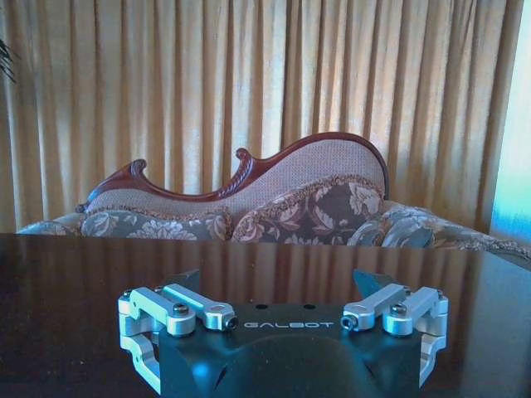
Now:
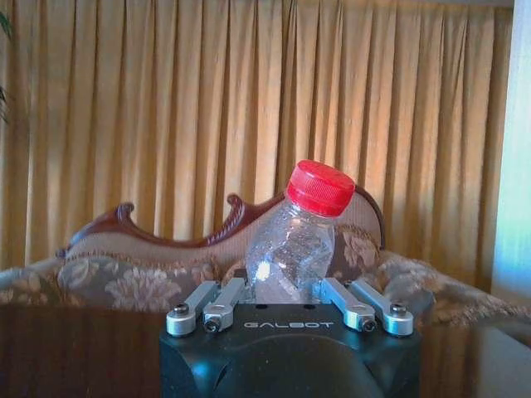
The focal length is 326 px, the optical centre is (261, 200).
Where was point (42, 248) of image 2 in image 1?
[59, 205]
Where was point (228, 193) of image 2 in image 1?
[236, 148]
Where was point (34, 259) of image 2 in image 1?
[53, 215]
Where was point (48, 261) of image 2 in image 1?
[71, 215]
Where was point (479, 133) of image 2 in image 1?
[487, 83]
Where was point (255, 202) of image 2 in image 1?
[263, 156]
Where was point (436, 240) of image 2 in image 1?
[438, 192]
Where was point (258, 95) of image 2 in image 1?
[263, 48]
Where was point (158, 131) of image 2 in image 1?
[163, 88]
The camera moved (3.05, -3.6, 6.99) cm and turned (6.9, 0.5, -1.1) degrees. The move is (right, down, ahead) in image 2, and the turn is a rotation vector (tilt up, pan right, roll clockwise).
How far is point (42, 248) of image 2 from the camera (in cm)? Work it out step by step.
Match in image 1: (59, 205)
Lens distortion: small
Corrected for the turn = (59, 205) rotated by (-6.9, -0.5, 1.1) degrees = (53, 241)
Shift in x = 53 - 42 = 11 px
Pixels from centre = 53 - 261 = -208 px
Depth = (focal length · move right - pixels from centre · move ahead) / shift = (326 · 3.05 - (-208) · 6.99) / 11 = (994.3 - (-1453.92)) / 11 = 2448.22 / 11 = 222.6 cm
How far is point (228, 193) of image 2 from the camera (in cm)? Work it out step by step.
Match in image 1: (236, 148)
Lens distortion: small
Corrected for the turn = (236, 148) rotated by (-6.9, -0.5, 1.1) degrees = (234, 187)
Shift in x = 234 - 228 = 6 px, too small to triangulate
Estimated depth ≈ 223.3 cm
